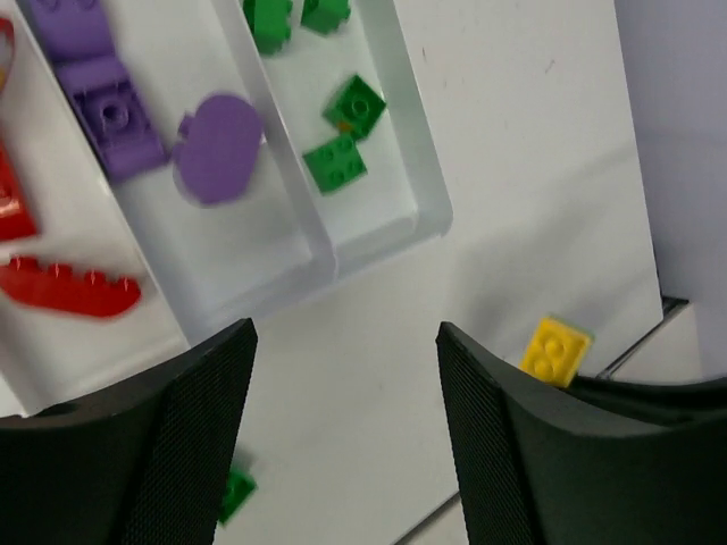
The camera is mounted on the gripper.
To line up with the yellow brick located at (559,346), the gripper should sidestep right.
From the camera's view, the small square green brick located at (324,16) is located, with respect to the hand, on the left.
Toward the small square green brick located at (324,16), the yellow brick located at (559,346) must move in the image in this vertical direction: up.
